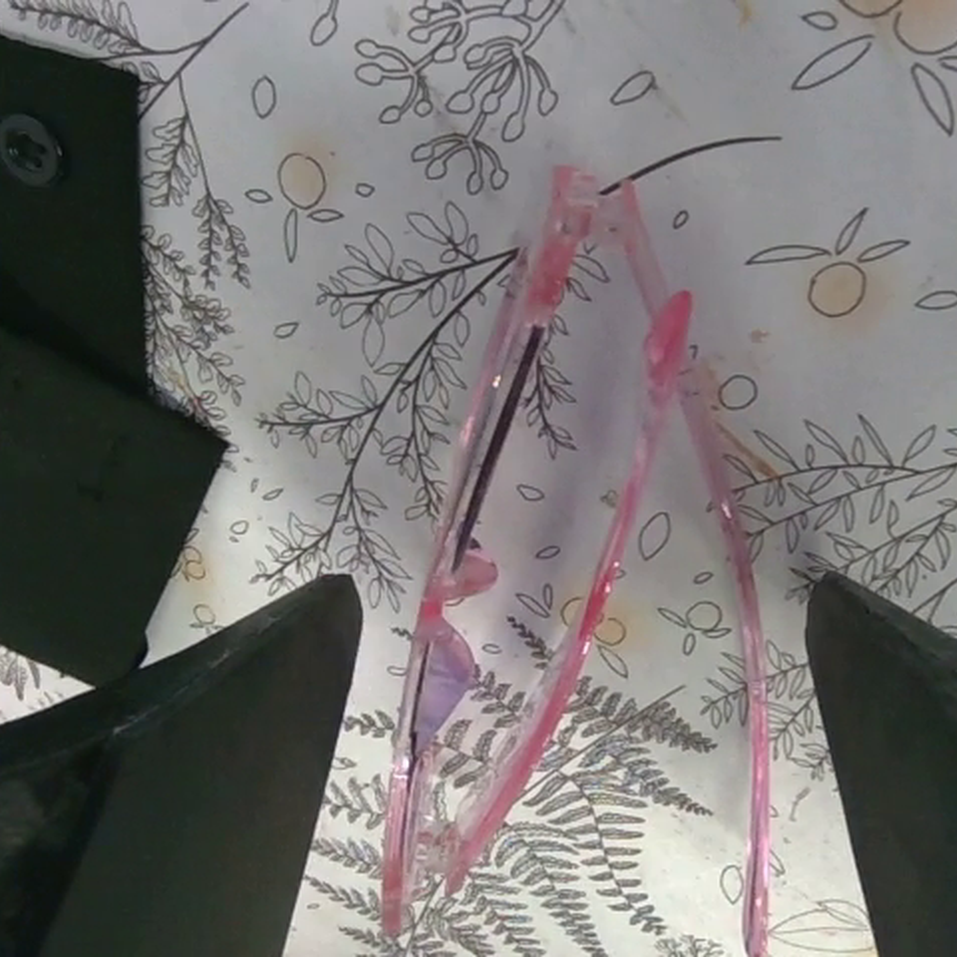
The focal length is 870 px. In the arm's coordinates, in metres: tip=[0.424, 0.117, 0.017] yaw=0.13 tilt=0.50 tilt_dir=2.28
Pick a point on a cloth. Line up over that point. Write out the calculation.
Cloth: pixel (944, 164)
Spot straight below the gripper: (599, 559)
Error right in the image ≈ 0.049 m
Error up in the image ≈ 0.070 m
Image right, in the arm's axes = (cos(yaw), sin(yaw)) = (cos(0.13), sin(0.13)) = (0.992, 0.130)
Image up, in the arm's axes = (-sin(yaw), cos(yaw)) = (-0.130, 0.992)
Move = error right · image right + error up · image up = 0.049 · (0.992, 0.130) + 0.070 · (-0.130, 0.992) = (0.040, 0.076) m
Target = tip + move = (0.424, 0.117) + (0.040, 0.076) = (0.464, 0.193) m
Length of the move = √(0.040² + 0.076²) = 0.086 m
Lined up to begin with (within 0.02 m)? 0.086 ≥ 0.02, so no
